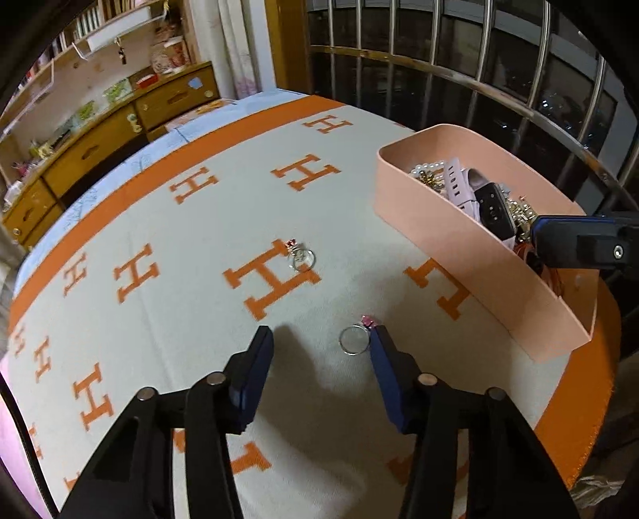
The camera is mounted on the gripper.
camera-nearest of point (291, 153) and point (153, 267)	Point (153, 267)
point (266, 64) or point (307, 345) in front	Point (307, 345)
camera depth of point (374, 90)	0.534 meters
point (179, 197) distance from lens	0.206 meters
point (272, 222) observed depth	0.176 meters
